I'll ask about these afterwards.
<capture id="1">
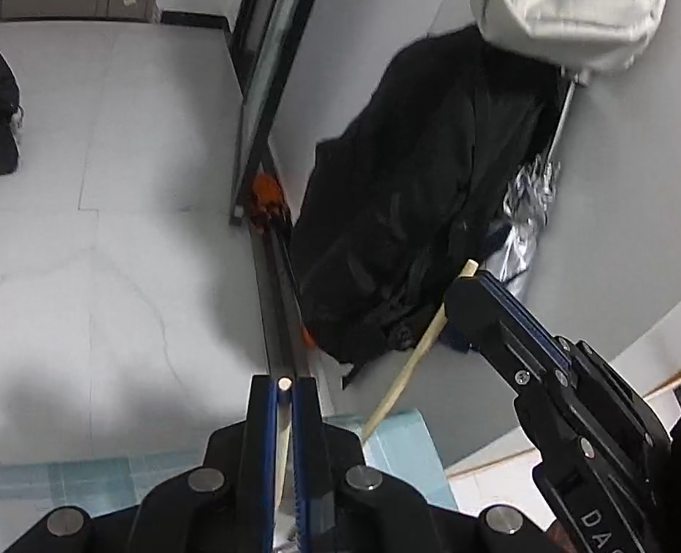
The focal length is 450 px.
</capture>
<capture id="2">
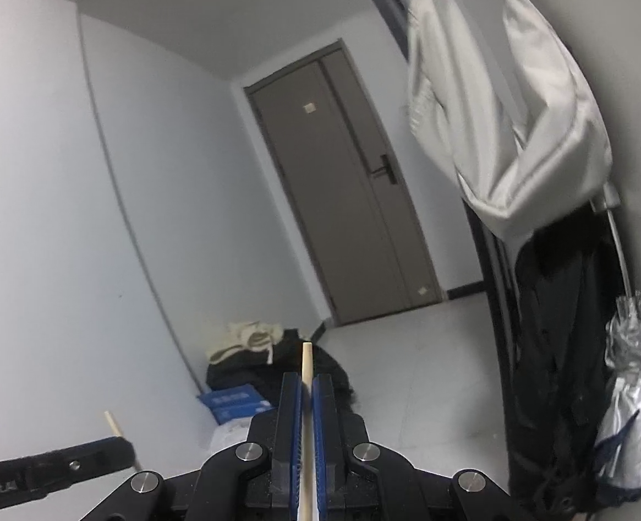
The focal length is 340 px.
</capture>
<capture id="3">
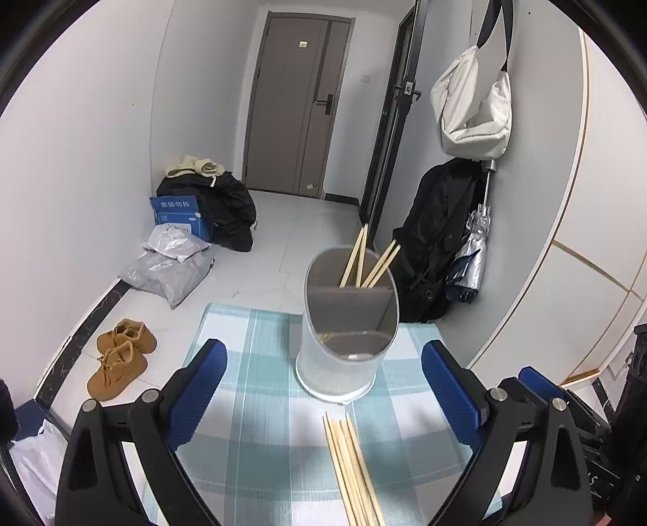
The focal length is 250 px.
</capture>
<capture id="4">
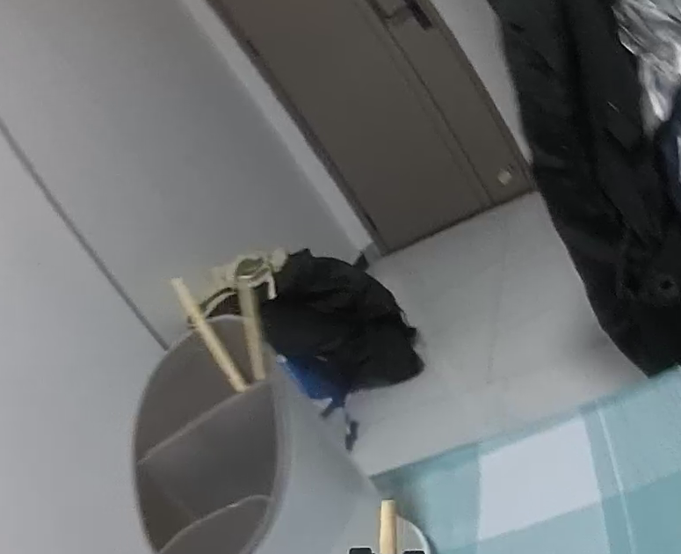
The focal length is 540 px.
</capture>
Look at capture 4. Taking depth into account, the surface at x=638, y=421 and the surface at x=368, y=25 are 2.368m apart.
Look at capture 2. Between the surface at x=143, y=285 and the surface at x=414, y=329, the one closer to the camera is the surface at x=143, y=285.
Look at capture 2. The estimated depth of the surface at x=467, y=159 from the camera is 0.295m.
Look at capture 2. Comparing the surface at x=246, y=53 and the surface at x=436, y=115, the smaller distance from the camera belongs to the surface at x=436, y=115.
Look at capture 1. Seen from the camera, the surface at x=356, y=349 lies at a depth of 0.566m.
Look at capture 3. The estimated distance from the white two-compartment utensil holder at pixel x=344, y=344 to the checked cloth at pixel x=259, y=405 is 0.141m.
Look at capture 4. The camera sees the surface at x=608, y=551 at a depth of 0.210m.
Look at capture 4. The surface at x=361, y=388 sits 1.564m from the camera.
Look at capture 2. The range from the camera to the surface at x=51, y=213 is 0.877m.
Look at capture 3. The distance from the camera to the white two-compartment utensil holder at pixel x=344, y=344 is 0.264m.
